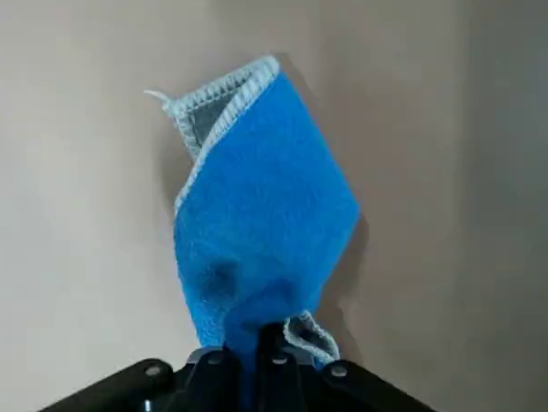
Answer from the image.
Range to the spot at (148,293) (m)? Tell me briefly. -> Estimated at 0.171 m.
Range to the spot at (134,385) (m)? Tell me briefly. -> Estimated at 0.095 m.
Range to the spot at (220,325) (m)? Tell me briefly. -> Estimated at 0.136 m.
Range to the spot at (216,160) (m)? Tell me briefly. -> Estimated at 0.138 m.
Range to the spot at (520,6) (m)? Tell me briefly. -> Estimated at 0.117 m.
